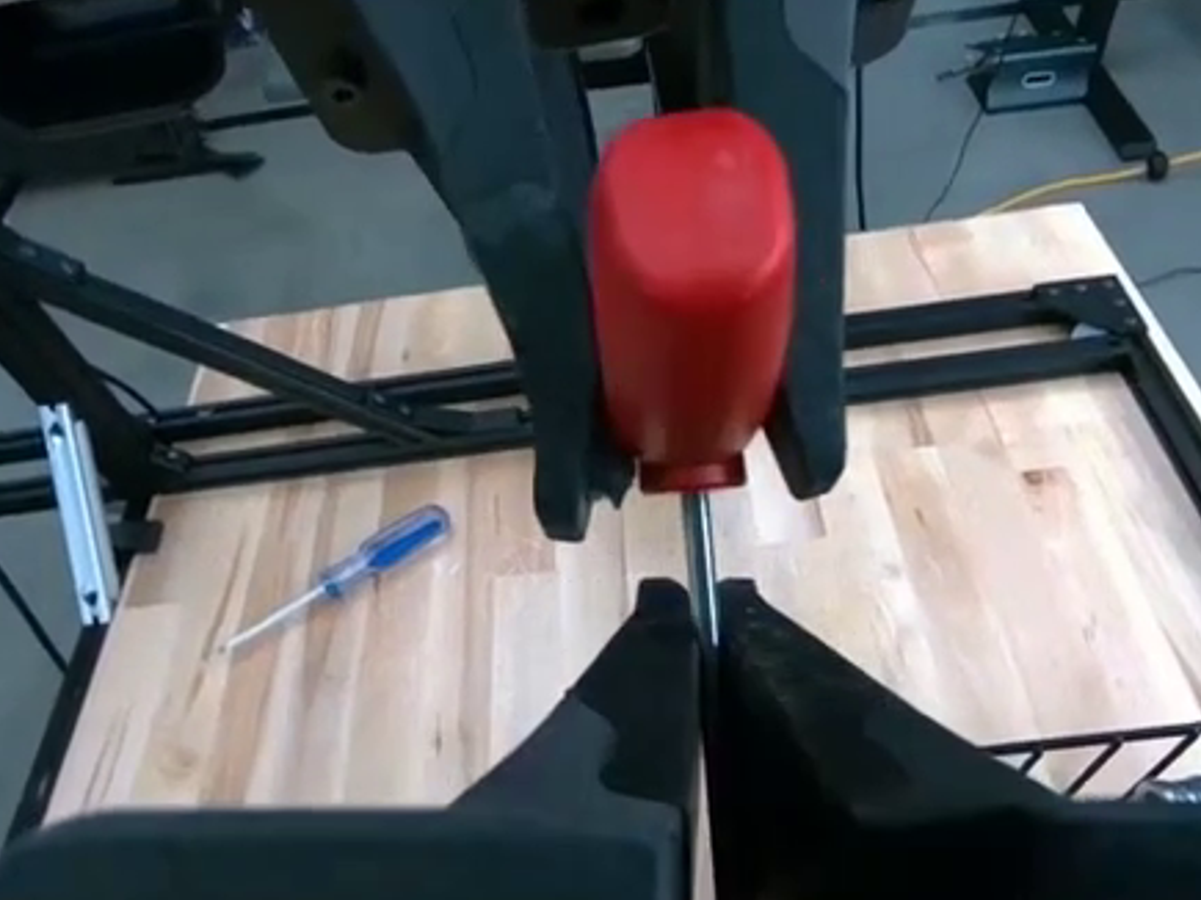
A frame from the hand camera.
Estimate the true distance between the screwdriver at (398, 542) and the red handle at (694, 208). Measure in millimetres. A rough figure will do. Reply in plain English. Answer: Roughly 574 mm in a straight line.
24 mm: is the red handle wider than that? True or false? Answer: False.
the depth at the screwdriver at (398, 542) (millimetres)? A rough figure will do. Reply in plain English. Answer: It's about 603 mm away.
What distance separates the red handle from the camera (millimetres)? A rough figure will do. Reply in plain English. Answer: The camera is 54 mm from the red handle.
